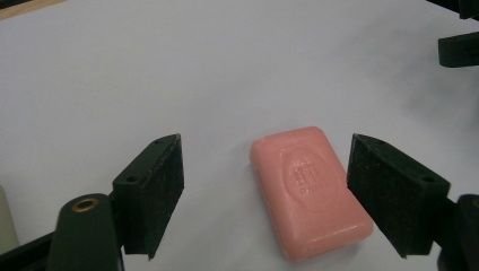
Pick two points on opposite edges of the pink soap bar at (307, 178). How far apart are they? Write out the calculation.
True size ≈ 7.3 cm
Edge pixels: (290, 131), (332, 248)
Size in pixels = sqrt((332 - 290)^2 + (248 - 131)^2) = 124 px
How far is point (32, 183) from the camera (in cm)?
16.9
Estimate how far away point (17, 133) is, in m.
0.191
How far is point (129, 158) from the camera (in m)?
0.181
